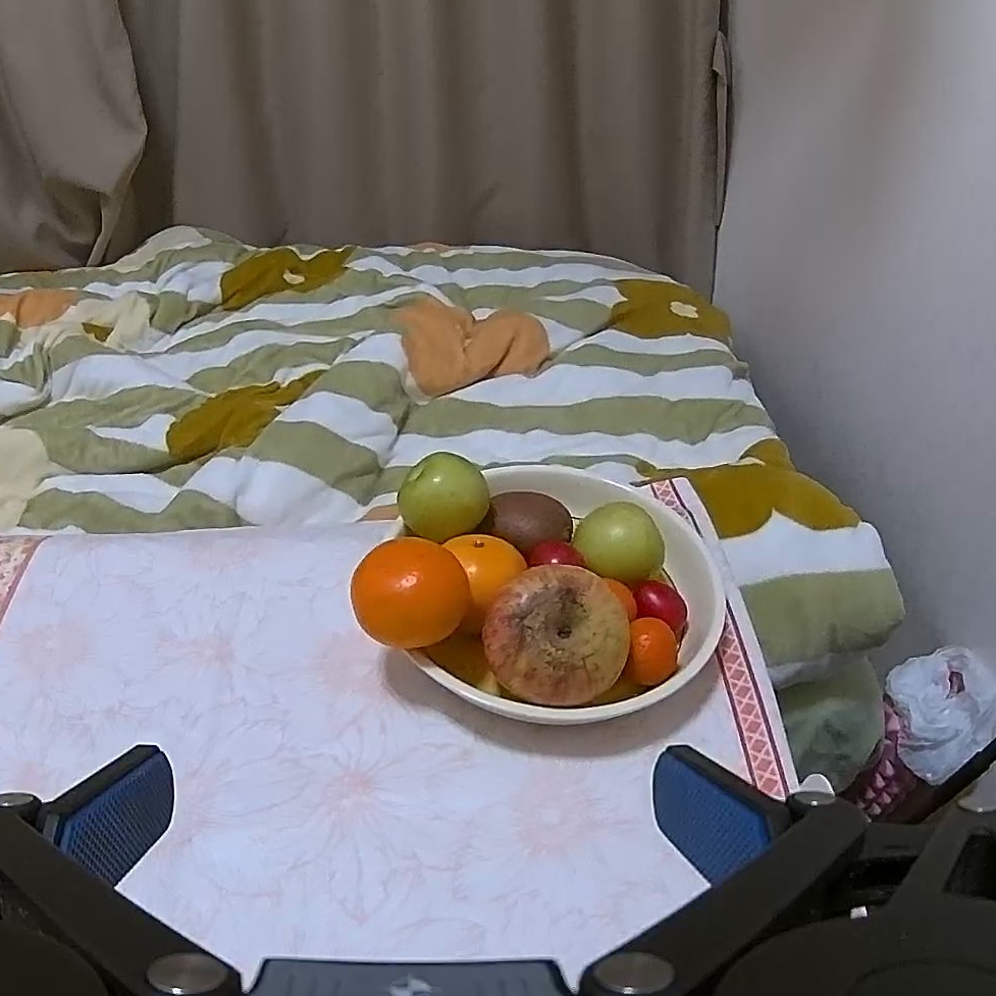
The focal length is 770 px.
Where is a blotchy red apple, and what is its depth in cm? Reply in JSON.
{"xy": [554, 634], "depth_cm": 34.8}
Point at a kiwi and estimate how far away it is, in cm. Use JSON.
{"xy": [528, 516], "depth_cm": 44.2}
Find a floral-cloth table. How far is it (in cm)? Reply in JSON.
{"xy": [294, 720], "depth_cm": 39.7}
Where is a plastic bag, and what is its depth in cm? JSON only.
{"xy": [943, 695], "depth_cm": 67.4}
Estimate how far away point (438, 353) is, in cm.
97.2
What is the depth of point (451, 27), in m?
1.13
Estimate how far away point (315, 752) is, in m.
0.38
